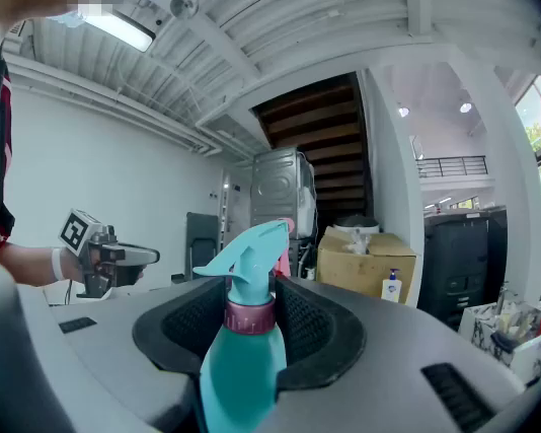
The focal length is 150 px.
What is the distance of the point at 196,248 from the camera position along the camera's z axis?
2251mm

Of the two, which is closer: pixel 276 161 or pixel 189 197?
pixel 276 161

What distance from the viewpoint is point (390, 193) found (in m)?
1.286

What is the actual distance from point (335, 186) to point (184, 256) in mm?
2673

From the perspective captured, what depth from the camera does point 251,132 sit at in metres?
2.054

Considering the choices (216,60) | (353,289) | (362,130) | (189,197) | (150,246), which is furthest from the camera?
(189,197)

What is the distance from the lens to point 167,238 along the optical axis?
79.66 inches

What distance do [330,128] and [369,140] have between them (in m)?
0.695

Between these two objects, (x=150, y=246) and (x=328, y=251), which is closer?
(x=328, y=251)

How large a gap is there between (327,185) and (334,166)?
342 mm

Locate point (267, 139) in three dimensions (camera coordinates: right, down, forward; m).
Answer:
(-0.023, -1.075, 1.976)

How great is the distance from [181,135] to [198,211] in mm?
1303

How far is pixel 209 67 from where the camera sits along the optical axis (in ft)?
3.710

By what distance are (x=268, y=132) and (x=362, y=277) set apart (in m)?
1.986

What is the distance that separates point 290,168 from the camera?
132.2 cm

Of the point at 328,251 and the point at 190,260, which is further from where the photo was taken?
the point at 190,260

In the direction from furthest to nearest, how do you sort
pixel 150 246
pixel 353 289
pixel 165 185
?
pixel 165 185 > pixel 150 246 > pixel 353 289

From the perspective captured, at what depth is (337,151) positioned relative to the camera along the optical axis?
192.4 centimetres

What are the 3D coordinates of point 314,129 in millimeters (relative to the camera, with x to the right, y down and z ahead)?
(612, -1154, 1834)

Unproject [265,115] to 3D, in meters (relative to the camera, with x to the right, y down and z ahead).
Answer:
(-0.041, -1.318, 1.743)

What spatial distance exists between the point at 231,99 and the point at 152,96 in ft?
3.977

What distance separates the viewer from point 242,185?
3445 millimetres

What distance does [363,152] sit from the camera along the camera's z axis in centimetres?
180.0
